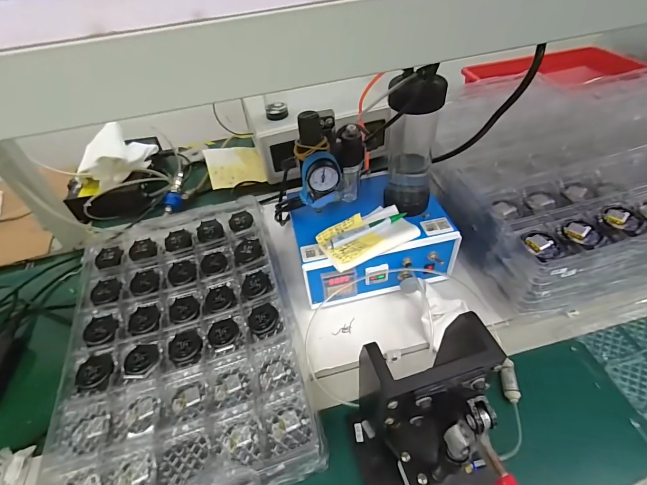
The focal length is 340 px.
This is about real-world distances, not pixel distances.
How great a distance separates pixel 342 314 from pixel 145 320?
295 mm

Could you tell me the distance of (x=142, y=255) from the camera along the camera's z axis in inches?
22.76

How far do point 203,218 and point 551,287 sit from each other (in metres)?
0.548

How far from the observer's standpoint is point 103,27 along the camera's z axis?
16.2 cm

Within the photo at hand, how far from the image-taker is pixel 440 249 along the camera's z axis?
507mm

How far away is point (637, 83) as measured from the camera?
0.772 m

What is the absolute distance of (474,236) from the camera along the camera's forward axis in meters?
0.537

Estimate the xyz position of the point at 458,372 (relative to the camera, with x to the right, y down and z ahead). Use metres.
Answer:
(0.098, 0.094, 0.250)

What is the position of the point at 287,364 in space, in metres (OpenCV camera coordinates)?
(-0.047, 0.158, 0.444)

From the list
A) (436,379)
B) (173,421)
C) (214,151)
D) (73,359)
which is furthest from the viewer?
(214,151)

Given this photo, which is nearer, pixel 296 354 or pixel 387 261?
pixel 296 354

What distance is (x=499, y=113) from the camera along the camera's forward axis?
37.4 cm

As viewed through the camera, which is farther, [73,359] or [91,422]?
[73,359]

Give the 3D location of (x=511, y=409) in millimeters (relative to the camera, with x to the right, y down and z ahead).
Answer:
(234, 208, 431)

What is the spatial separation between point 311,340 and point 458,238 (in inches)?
10.24

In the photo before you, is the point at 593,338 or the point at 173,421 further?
the point at 593,338

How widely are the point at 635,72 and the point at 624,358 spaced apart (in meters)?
0.719

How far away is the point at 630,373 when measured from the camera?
45.4 centimetres

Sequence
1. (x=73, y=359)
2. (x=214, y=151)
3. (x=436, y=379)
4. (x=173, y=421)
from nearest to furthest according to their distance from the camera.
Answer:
1. (x=436, y=379)
2. (x=173, y=421)
3. (x=73, y=359)
4. (x=214, y=151)

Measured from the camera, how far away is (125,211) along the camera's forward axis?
0.755 meters

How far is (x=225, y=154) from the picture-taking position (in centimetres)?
85.3

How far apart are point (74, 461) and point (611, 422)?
635mm

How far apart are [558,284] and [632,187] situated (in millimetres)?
199
